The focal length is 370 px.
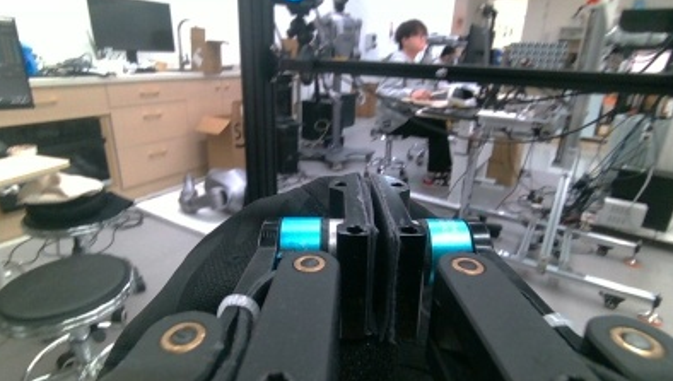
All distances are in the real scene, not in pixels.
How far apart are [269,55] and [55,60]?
6.986ft

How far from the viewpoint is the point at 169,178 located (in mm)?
2876

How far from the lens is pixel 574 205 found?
101.46 inches

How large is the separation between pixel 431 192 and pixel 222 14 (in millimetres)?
2499

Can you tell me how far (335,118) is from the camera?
3.99 metres

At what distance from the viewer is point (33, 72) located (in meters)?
2.08

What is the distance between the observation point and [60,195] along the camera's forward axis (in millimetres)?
1277

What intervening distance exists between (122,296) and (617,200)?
8.970 ft

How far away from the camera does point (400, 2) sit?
14.936 feet

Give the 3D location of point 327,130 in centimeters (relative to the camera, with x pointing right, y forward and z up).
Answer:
(-10.3, 403.5, 65.0)

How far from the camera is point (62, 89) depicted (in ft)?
6.97

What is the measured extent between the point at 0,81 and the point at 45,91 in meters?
0.89

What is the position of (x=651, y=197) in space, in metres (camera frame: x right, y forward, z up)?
(1.925, 2.280, -0.042)

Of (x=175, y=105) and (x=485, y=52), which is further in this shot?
(x=175, y=105)

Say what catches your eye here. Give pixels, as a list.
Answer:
- cap [224, 250]

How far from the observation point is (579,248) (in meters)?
2.27

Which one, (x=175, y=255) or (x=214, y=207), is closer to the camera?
(x=175, y=255)

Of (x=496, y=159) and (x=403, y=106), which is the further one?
(x=496, y=159)
